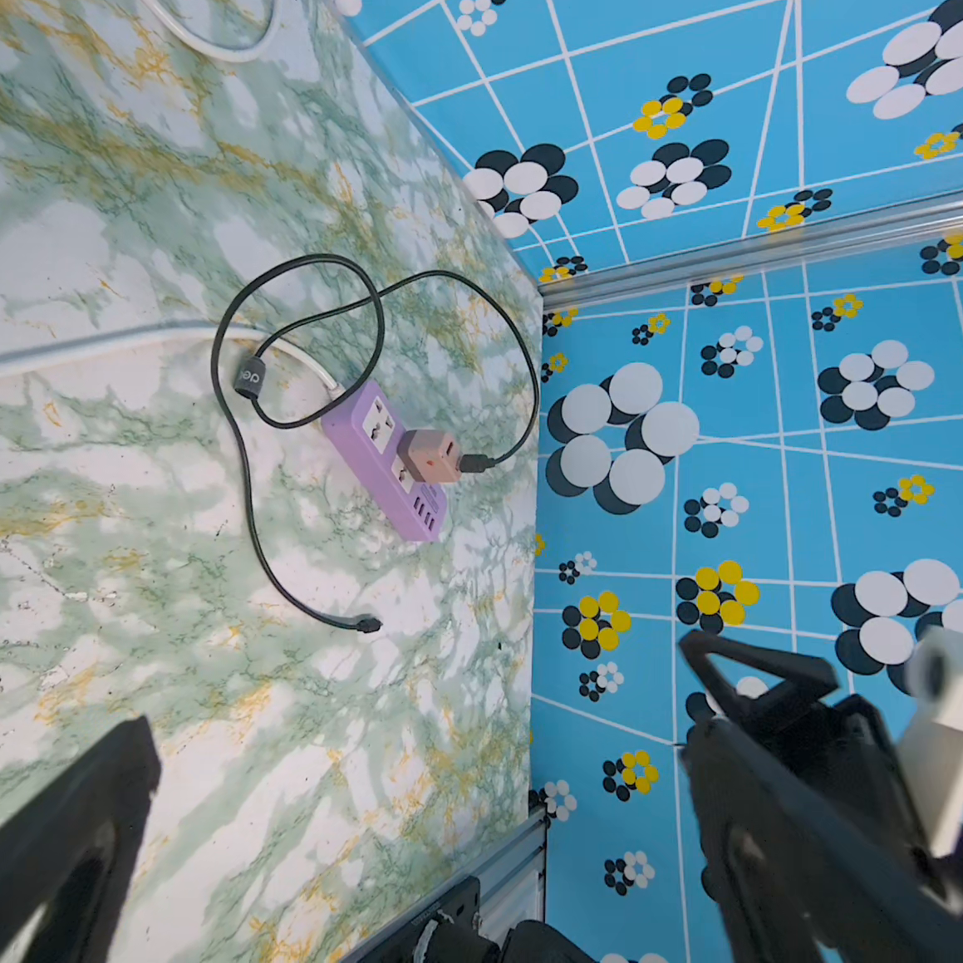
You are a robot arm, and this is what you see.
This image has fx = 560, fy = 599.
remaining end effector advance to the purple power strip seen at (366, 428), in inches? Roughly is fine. 13 in
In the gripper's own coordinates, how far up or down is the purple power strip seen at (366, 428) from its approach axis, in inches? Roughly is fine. 4 in down
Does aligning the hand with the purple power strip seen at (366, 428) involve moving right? no
